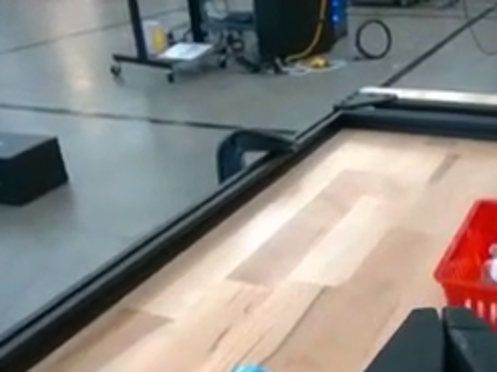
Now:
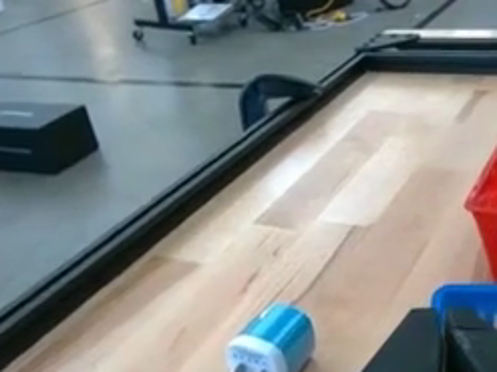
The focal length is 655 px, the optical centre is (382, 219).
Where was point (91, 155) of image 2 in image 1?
[60, 188]
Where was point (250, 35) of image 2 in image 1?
[228, 76]
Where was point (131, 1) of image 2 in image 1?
[111, 35]
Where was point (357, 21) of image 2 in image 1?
[335, 68]
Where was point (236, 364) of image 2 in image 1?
out of view
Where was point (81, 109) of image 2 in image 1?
[53, 141]
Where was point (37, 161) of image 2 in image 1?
[3, 192]
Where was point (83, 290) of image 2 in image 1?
[51, 341]
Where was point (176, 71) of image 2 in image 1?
[151, 108]
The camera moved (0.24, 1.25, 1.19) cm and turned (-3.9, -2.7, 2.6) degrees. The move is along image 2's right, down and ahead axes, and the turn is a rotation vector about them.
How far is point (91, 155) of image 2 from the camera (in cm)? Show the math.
Same point in image 1: (60, 188)
Lens distortion: small
Without the rotation = (60, 188) rotated by (3.9, 2.7, -2.6) degrees = (94, 158)
Shift in x = 94 − 91 = 3 px, too small to triangulate
Depth by eye ≈ 280.2 cm
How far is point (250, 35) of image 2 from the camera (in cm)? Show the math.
Same point in image 1: (228, 76)
Lens distortion: small
Without the rotation = (228, 76) rotated by (3.9, 2.7, -2.6) degrees = (251, 37)
Shift in y = 37 − 35 = 2 px, too small to triangulate
Depth by eye ≈ 408.3 cm
